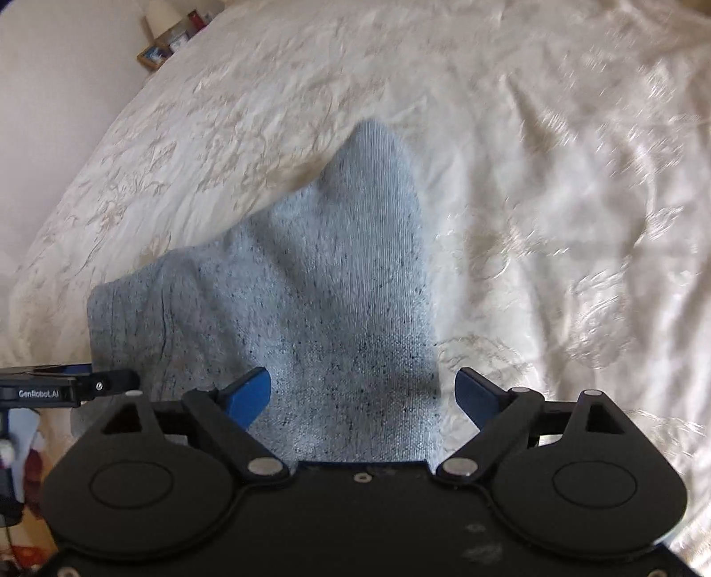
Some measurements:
Question: Tell me if point (137,73) is beyond 30 inches from the camera.
Answer: Yes

Question: how far is point (151,96) from point (221,421) in real life
(in inches)
Answer: 37.2

Question: I'd like the distance from the camera to point (226,159). (in inches)
Answer: 12.9

